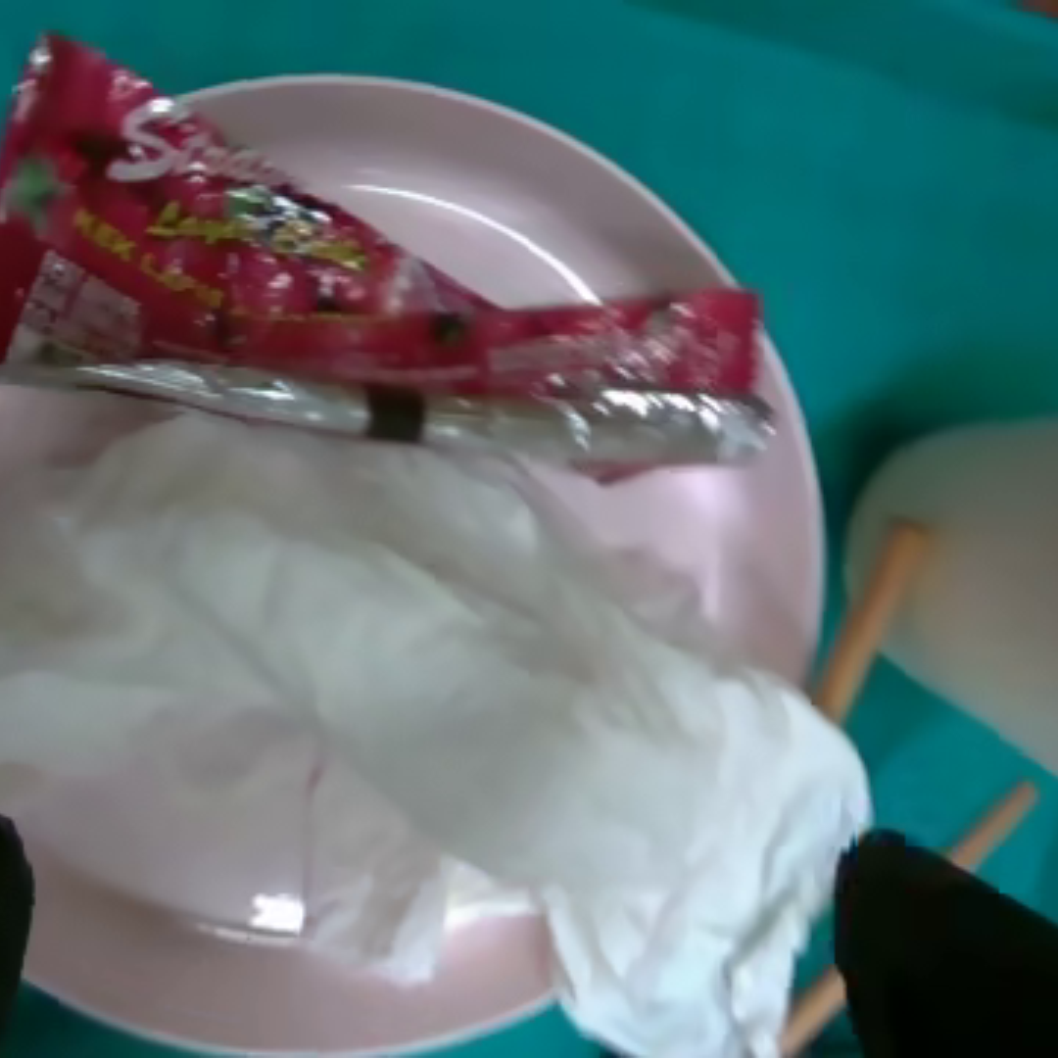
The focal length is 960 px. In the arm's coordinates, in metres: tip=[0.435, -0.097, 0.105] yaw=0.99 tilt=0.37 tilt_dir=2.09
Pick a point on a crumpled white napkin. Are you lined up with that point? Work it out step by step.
Crumpled white napkin: at (374, 692)
Going straight down, the gripper lands at: (369, 705)
Error right in the image ≈ 0.001 m
Error up in the image ≈ 0.002 m
Image right, in the arm's axes = (cos(yaw), sin(yaw)) = (cos(0.99), sin(0.99)) = (0.549, 0.836)
Image up, in the arm's axes = (-sin(yaw), cos(yaw)) = (-0.836, 0.549)
Move = error right × image right + error up × image up = 0.001 × (0.549, 0.836) + 0.002 × (-0.836, 0.549) = (-0.001, 0.002) m
New position = tip + move = (0.435, -0.097) + (-0.001, 0.002) = (0.434, -0.095) m
Length of the move = √((-0.001)² + 0.002²) = 0.002 m
Lined up (within 0.02 m)? 0.002 < 0.02, so yes
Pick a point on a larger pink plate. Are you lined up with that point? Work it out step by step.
Larger pink plate: at (695, 536)
Going straight down, the gripper lands at: (369, 705)
Error right in the image ≈ 0.076 m
Error up in the image ≈ 0.020 m
Image right, in the arm's axes = (cos(yaw), sin(yaw)) = (cos(0.99), sin(0.99)) = (0.549, 0.836)
Image up, in the arm's axes = (-sin(yaw), cos(yaw)) = (-0.836, 0.549)
Move = error right × image right + error up × image up = 0.076 × (0.549, 0.836) + 0.020 × (-0.836, 0.549) = (0.025, 0.075) m
New position = tip + move = (0.435, -0.097) + (0.025, 0.075) = (0.460, -0.022) m
Length of the move = √(0.025² + 0.075²) = 0.079 m
Lined up (within 0.02 m)? 0.079 ≥ 0.02, so no
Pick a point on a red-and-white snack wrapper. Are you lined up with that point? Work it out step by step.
Red-and-white snack wrapper: at (318, 295)
Going straight down, the gripper lands at: (369, 705)
Error right in the image ≈ -0.007 m
Error up in the image ≈ 0.064 m
Image right, in the arm's axes = (cos(yaw), sin(yaw)) = (cos(0.99), sin(0.99)) = (0.549, 0.836)
Image up, in the arm's axes = (-sin(yaw), cos(yaw)) = (-0.836, 0.549)
Move = error right × image right + error up × image up = -0.007 × (0.549, 0.836) + 0.064 × (-0.836, 0.549) = (-0.057, 0.029) m
New position = tip + move = (0.435, -0.097) + (-0.057, 0.029) = (0.378, -0.068) m
Length of the move = √((-0.057)² + 0.029²) = 0.064 m
Lined up (within 0.02 m)? 0.064 ≥ 0.02, so no
